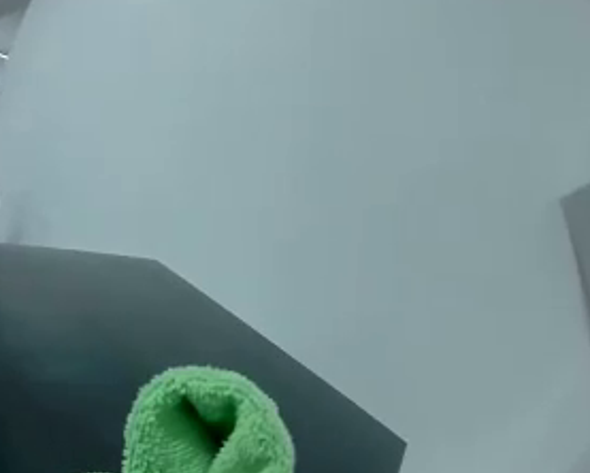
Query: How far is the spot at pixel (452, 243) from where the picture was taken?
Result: Somewhere near 56.1 centimeters.
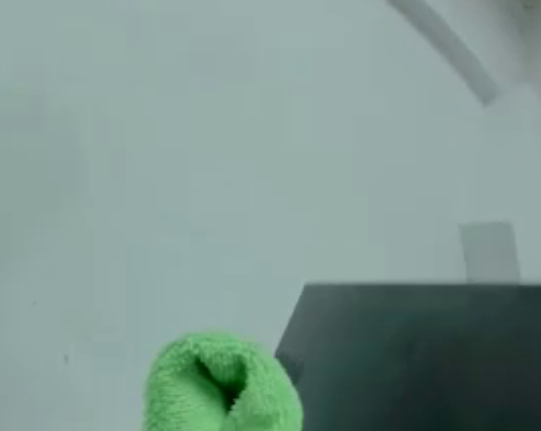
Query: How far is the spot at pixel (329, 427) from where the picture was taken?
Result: Somewhere near 14.8 centimeters.
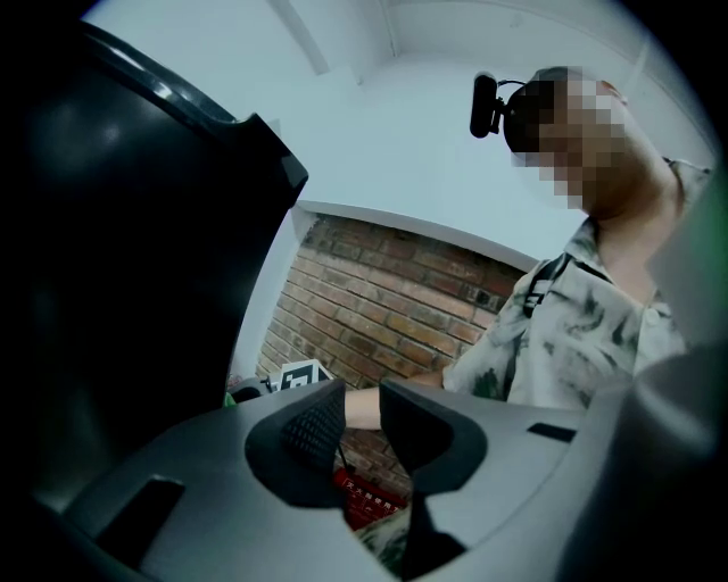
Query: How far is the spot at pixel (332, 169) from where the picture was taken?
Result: Somewhere near 51.1 centimeters.
